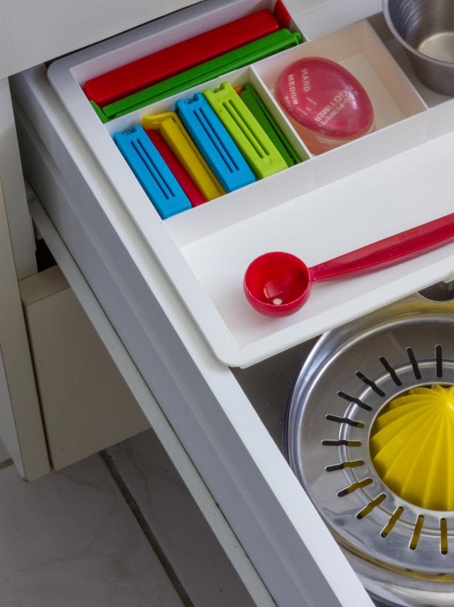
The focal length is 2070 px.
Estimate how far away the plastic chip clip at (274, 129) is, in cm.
109.8
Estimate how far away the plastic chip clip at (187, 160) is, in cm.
108.4
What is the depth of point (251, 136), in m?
1.088
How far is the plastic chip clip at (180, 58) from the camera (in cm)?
109.5
